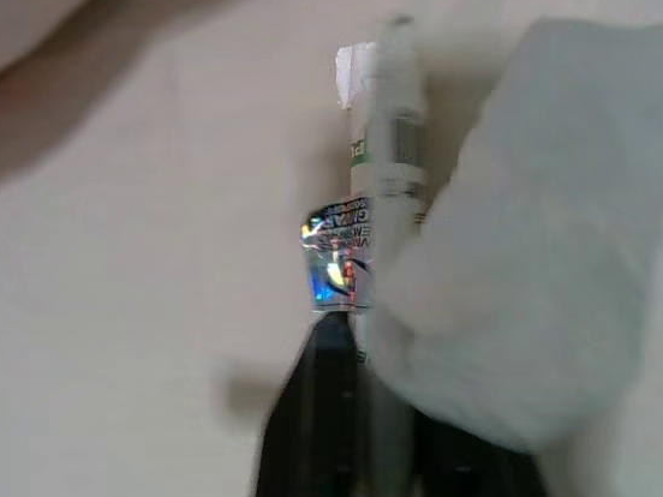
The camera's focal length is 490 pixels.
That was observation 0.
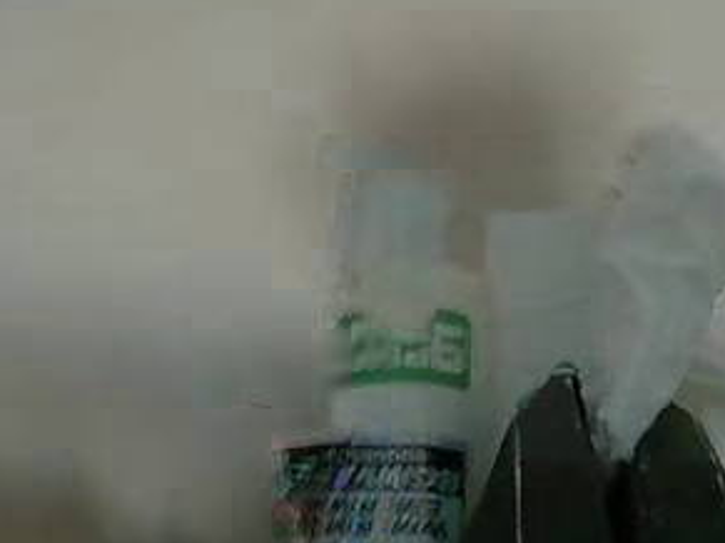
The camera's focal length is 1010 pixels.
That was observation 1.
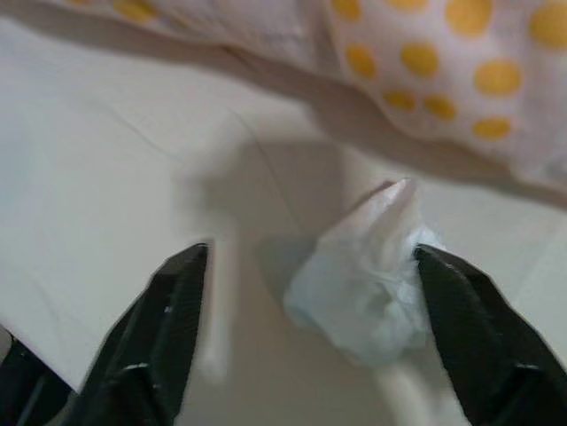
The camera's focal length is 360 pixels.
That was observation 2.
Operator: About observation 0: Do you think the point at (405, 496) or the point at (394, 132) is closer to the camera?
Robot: The point at (405, 496)
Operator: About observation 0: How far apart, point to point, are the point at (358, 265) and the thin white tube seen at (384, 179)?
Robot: 17 millimeters
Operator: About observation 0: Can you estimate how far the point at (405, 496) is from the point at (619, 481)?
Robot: 44 millimeters
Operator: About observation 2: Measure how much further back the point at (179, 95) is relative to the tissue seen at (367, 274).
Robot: 32 millimeters
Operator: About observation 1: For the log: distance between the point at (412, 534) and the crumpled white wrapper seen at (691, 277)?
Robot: 38 millimeters
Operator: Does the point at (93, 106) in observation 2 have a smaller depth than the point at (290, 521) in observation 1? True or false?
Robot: False
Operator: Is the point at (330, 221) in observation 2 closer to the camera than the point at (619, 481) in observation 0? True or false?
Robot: False
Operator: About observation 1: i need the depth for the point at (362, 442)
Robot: 105 millimeters
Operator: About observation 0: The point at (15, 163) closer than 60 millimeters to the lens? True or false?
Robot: False
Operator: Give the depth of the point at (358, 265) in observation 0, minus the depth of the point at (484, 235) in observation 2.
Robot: -23 millimeters
